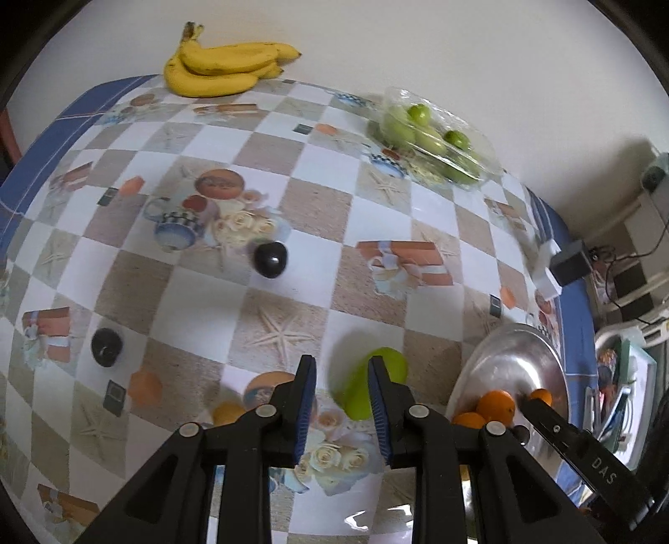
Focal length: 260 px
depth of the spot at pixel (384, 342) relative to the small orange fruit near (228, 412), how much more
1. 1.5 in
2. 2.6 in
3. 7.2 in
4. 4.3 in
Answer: 2
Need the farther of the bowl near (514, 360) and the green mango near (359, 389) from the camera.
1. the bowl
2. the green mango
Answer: 1
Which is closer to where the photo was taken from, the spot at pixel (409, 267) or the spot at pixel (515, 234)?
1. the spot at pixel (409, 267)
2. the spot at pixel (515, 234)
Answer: 1
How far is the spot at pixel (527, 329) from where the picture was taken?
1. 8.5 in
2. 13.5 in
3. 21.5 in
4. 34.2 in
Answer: 1
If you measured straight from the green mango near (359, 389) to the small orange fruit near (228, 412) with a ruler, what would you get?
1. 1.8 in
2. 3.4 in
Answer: 2
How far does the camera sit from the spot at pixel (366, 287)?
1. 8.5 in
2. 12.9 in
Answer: 1
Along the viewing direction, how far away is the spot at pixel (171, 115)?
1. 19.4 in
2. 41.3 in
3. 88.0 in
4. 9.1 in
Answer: 4
